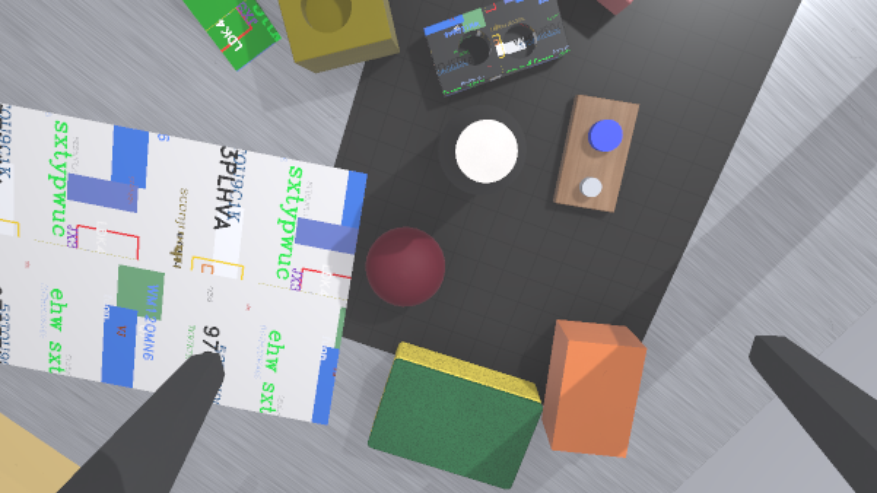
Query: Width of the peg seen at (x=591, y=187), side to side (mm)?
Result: 14 mm
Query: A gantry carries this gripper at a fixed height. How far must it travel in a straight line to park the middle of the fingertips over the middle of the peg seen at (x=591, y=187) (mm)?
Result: 90 mm
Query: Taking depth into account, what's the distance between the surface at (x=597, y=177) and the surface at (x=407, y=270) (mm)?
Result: 152 mm
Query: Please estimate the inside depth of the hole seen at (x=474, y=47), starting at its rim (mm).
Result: 17 mm
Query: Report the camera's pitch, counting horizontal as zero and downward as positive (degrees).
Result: 79°
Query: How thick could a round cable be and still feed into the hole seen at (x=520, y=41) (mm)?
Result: 22 mm
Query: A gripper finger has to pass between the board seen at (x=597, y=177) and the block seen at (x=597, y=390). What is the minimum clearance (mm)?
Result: 88 mm
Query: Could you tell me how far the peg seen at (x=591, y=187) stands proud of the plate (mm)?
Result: 9 mm
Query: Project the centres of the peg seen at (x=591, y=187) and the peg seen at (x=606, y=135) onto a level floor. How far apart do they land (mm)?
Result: 36 mm
